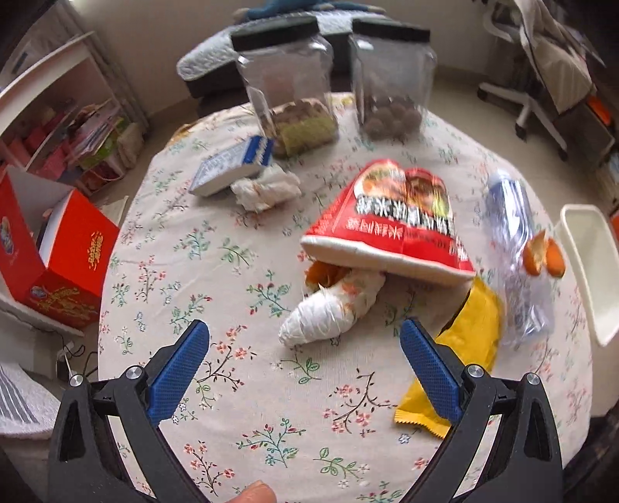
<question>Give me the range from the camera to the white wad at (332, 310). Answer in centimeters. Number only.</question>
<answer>15.8</answer>
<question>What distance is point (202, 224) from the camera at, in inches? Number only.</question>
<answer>9.7</answer>
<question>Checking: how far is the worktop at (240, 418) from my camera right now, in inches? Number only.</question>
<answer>6.2</answer>
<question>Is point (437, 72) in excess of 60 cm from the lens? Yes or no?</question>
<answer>yes</answer>
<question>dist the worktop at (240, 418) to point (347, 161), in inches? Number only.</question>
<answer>11.0</answer>
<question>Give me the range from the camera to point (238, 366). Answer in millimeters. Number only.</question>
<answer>177</answer>
